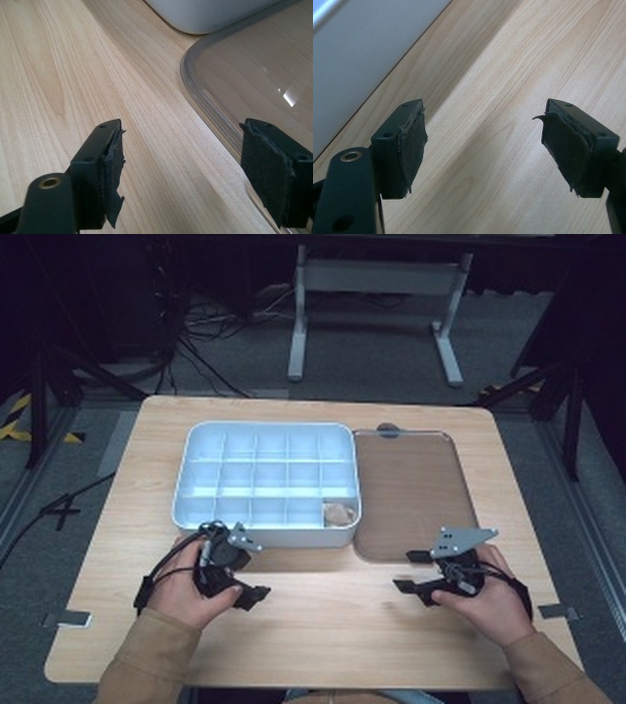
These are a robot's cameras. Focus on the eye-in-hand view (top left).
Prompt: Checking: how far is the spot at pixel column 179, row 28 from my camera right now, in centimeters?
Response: 18.2 centimeters

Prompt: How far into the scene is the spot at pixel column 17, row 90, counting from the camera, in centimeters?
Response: 16.6 centimeters

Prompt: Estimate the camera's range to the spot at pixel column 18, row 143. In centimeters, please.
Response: 14.5 centimeters

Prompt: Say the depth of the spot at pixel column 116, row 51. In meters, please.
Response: 0.181 meters

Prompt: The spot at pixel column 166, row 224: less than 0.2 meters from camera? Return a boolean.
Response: true

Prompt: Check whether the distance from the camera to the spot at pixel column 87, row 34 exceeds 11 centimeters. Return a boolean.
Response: true

